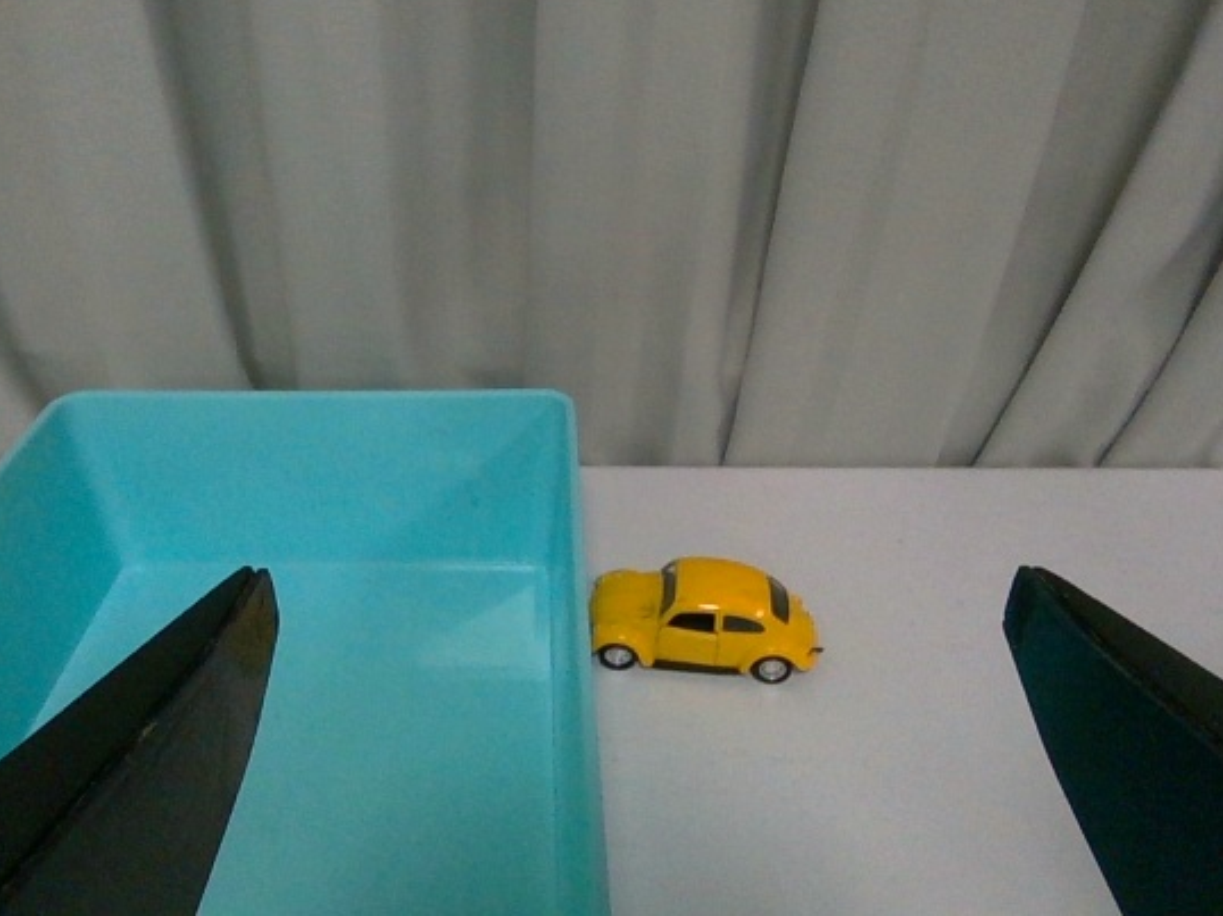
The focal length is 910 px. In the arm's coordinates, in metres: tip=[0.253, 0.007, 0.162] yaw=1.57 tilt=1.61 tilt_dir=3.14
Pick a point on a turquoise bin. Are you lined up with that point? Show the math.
Turquoise bin: pixel (421, 773)
Where the gripper would land if lowered vertically: below the picture
Error right in the picture ≈ -0.053 m
Error up in the picture ≈ 0.173 m
Picture right, in the arm's axes = (cos(yaw), sin(yaw)) = (cos(1.57), sin(1.57)) = (0.001, 1.000)
Picture up, in the arm's axes = (-sin(yaw), cos(yaw)) = (-1.000, 0.001)
Move = error right × picture right + error up × picture up = -0.053 × (0.001, 1.000) + 0.173 × (-1.000, 0.001) = (-0.173, -0.053) m
New position = tip + move = (0.253, 0.007) + (-0.173, -0.053) = (0.080, -0.046) m
Length of the move = √((-0.173)² + (-0.053)²) = 0.181 m
Lined up (within 0.02 m)? 0.181 ≥ 0.02, so no
